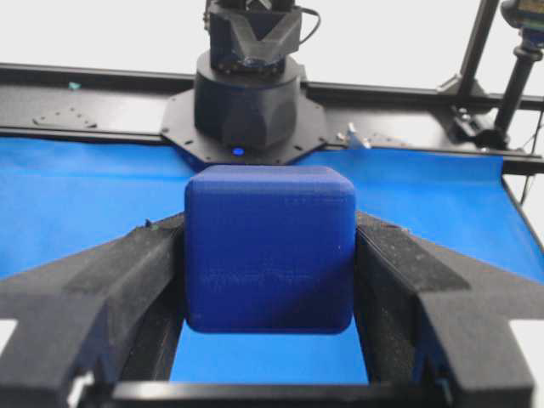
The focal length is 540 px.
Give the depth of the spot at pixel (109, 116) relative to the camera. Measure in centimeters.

68.4 cm from the camera.

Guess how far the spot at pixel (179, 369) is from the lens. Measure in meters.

It's about 0.407 m away.

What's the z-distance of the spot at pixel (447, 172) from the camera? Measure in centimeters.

61.7 cm from the camera.

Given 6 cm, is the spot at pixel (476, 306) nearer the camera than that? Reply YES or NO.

NO

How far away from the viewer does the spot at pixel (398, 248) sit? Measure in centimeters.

Depth: 11.9 cm.

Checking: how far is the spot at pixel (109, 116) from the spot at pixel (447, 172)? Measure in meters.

roughly 0.417 m

